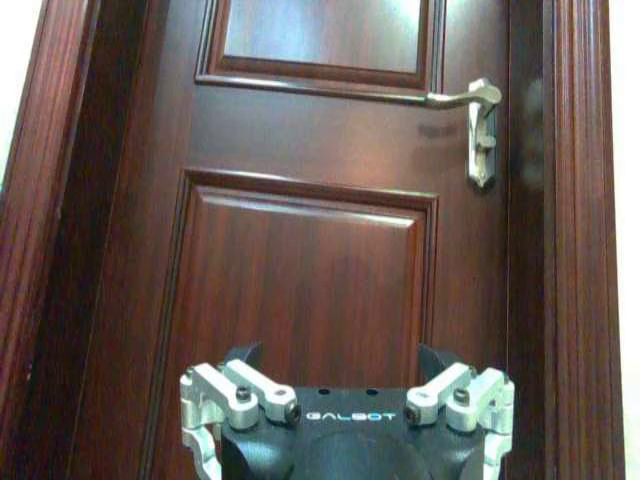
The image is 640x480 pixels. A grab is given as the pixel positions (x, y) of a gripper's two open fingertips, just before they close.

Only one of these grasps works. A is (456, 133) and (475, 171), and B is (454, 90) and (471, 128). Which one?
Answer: B

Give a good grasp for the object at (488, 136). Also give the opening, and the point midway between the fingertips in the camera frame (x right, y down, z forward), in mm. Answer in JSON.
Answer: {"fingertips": [[463, 131], [471, 82]], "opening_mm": 69, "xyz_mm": [240, -172, 538]}

